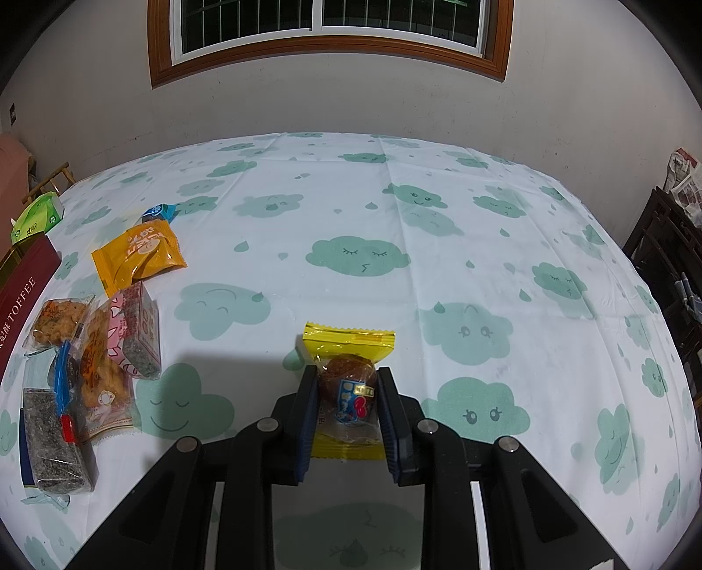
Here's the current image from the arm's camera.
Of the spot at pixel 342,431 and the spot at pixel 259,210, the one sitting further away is the spot at pixel 259,210.
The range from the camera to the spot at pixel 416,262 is 19.0 cm.
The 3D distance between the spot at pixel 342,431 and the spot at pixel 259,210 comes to 20.7 cm.
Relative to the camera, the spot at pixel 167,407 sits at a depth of 11.3 cm.
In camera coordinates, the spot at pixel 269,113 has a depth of 88.4 cm.
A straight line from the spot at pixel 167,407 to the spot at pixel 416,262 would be 18.6 cm long.
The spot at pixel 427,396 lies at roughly 12.6 cm from the camera.
